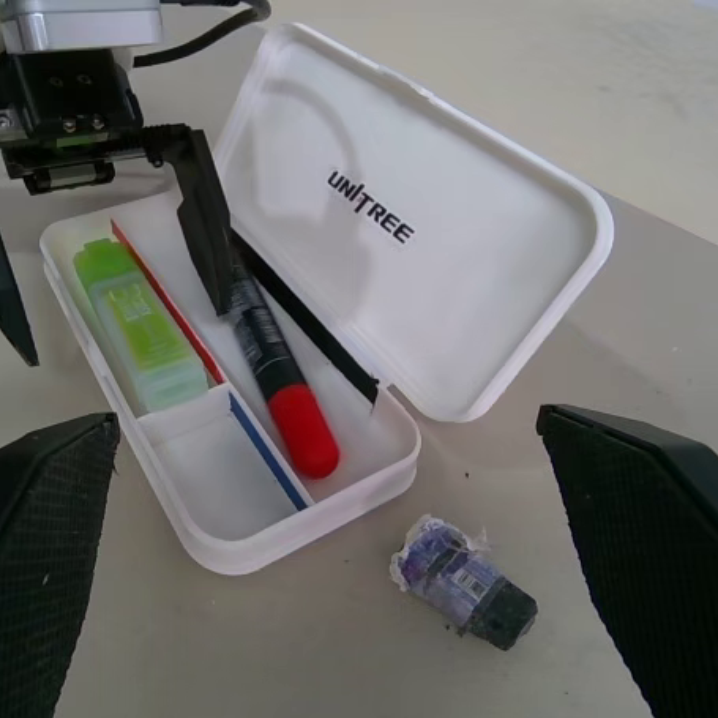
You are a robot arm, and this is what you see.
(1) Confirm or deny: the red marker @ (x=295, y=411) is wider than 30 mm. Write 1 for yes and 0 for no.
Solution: 0
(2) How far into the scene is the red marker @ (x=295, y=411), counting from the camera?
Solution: 22.4 cm.
